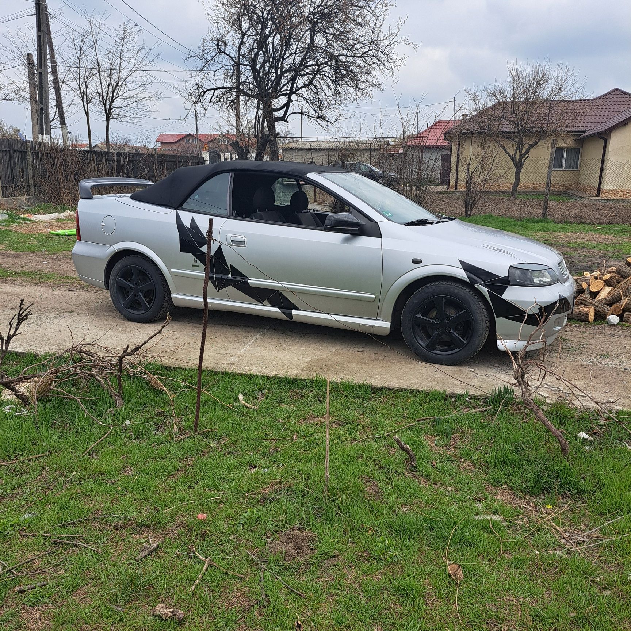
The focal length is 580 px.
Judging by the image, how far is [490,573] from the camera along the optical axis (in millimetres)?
2402

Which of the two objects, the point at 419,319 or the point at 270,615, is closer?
the point at 270,615

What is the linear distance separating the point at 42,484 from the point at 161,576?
1.10 m

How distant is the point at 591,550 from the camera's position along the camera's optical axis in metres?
2.55

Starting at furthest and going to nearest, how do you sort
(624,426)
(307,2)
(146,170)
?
1. (146,170)
2. (307,2)
3. (624,426)

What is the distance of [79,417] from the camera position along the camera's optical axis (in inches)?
147

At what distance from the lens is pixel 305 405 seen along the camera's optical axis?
12.9 ft

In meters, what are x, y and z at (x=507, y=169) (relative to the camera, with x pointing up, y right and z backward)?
(7.58, 9.98, -29.88)

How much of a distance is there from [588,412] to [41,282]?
7006 millimetres

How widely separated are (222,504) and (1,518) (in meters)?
1.06

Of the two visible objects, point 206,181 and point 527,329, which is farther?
point 206,181

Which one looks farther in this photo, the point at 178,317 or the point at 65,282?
the point at 65,282

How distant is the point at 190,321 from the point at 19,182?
14.6m

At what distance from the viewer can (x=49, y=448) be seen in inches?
134

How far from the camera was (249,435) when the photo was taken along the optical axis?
138 inches

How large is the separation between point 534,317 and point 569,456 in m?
1.50

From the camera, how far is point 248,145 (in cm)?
2055

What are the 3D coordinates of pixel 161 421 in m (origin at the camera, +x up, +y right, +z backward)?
(-0.69, -1.00, -3.75)

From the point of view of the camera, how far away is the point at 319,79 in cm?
1956

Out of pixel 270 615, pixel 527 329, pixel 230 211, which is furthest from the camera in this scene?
pixel 230 211

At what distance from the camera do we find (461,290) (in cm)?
448

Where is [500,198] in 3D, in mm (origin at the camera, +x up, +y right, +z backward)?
(4978, 7842, -24391)

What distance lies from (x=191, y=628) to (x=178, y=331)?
3.68 m
